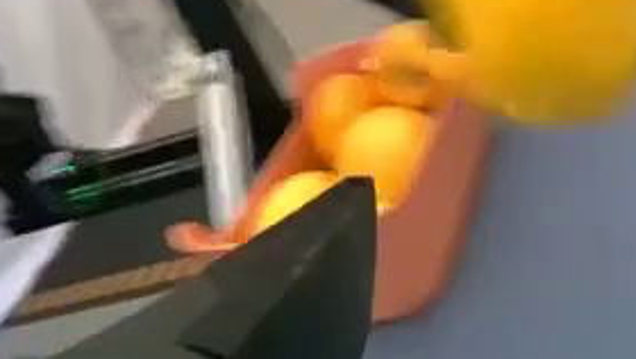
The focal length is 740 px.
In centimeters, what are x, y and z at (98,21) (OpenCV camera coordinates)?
(-70.6, -52.7, 257.0)

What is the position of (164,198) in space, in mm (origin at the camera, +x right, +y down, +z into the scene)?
(-123, 14, 658)

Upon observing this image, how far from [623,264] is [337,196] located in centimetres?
31.1

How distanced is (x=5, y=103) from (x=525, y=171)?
42.1 centimetres

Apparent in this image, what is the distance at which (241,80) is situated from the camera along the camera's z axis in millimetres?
542

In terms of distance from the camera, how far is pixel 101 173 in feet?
2.306

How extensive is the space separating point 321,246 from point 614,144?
15.86 inches

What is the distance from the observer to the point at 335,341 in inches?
3.51

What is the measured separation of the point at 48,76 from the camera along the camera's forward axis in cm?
237.2

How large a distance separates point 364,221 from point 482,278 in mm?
327

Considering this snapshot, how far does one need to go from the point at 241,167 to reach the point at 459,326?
19.3 centimetres

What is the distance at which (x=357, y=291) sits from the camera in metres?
0.096

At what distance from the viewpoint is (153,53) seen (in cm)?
276.6

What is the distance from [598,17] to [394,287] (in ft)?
0.920

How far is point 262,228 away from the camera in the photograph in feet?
1.440

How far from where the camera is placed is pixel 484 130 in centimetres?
48.8

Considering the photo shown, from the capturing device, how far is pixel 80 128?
246.3cm

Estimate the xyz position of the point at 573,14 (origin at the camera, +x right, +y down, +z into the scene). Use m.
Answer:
(0.044, -0.028, 0.121)
